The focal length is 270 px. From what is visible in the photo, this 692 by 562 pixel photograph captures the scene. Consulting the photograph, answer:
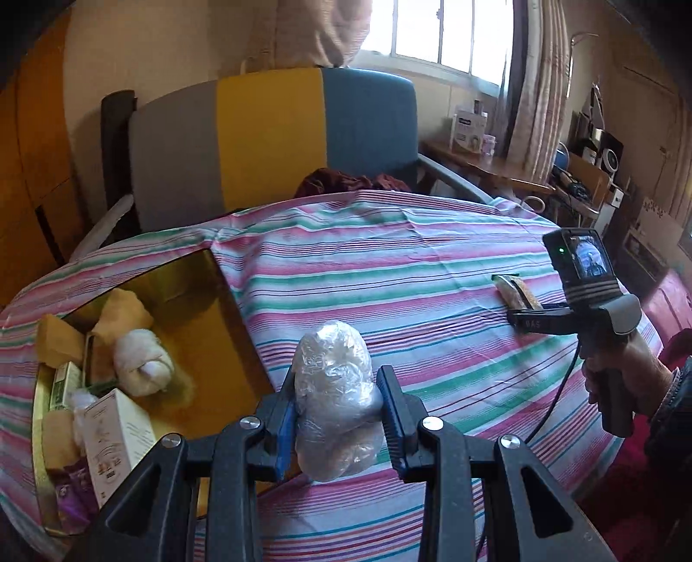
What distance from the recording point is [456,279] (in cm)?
36.0

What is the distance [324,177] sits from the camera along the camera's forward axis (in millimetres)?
653

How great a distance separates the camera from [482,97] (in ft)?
3.347

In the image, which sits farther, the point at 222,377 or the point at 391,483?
the point at 222,377

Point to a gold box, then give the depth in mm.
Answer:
(190, 303), 298 mm

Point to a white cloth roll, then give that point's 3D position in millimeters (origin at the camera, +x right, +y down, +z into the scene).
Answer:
(141,363), at (-172, 53, 179)

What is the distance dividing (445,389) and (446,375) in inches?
0.67

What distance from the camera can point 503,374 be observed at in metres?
0.242

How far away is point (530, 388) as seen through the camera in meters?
0.226

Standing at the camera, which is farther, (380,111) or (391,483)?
(380,111)

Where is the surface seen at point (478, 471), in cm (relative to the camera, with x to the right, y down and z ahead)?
(4.2, 5.1, 6.1)

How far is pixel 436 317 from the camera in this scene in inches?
11.95

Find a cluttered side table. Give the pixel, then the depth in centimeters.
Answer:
(489, 160), 101.3 centimeters

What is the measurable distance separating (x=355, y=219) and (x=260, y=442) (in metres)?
0.436

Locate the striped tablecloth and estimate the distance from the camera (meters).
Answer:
(389, 277), 0.353 meters

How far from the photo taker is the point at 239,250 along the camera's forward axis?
390 mm

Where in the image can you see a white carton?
[117, 437]

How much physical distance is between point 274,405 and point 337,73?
1054 millimetres

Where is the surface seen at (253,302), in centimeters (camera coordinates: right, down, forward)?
(-10.0, 0.1, 29.6)

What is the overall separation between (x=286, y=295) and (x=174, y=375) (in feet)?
0.518

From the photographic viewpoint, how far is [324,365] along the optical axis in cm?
10.1

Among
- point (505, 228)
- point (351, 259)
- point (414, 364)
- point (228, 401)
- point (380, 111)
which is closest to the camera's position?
point (228, 401)
